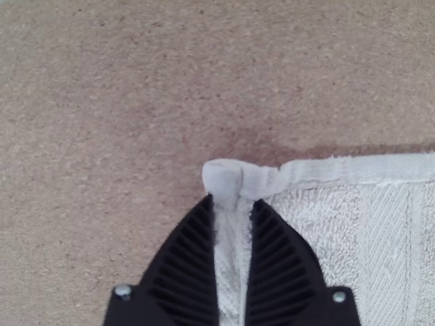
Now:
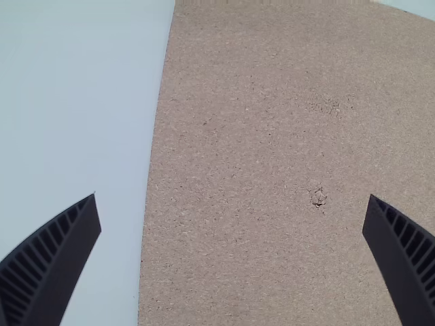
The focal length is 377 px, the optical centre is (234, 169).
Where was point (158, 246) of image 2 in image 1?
out of view
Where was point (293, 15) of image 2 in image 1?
[106, 47]
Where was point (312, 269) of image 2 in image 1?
out of view
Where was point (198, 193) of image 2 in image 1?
out of view
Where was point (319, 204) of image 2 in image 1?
out of view
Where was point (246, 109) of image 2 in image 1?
[76, 304]
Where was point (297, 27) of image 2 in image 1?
[119, 80]
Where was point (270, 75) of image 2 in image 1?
[90, 230]
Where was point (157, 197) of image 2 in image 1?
out of view
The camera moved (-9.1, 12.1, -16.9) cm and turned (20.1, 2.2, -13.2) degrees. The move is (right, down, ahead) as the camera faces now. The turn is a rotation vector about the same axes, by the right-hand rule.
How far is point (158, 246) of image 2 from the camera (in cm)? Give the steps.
Match in image 1: out of view, so can't triangulate
Depth ≈ 24.8 cm
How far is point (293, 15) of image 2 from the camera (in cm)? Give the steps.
Match in image 1: (106, 47)
Lens distortion: too large to triangulate
Depth ≈ 29.0 cm
